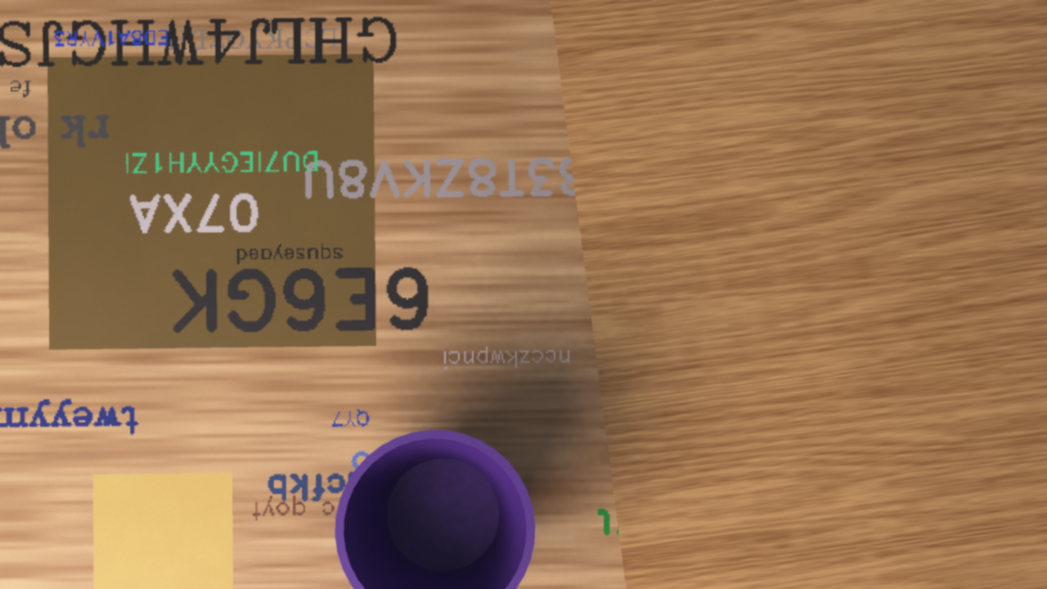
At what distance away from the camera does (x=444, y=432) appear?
78.0cm

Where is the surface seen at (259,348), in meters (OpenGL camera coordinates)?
(-0.100, -0.020, -0.860)

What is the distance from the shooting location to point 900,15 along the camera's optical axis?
86.2cm

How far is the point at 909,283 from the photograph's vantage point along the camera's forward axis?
0.860m

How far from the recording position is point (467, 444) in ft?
2.559

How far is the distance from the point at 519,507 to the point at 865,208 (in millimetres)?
183

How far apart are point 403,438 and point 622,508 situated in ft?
0.377

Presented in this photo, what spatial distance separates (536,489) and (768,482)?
88 millimetres

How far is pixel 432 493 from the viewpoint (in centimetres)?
85.4

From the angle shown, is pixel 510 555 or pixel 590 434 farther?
pixel 590 434

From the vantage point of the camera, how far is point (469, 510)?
33.62 inches

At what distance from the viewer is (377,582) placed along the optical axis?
79.7 centimetres

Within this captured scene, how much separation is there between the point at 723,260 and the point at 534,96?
9.5cm

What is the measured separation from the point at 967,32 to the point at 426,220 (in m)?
0.218

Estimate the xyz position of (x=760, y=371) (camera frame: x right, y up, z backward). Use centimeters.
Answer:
(9.0, -2.9, -85.9)

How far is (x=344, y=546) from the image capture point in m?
0.779

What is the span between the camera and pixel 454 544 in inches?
33.61

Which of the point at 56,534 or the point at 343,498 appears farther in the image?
the point at 56,534

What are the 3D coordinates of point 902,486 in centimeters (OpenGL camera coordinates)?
(14.4, -7.3, -85.8)

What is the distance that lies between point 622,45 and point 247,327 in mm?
179
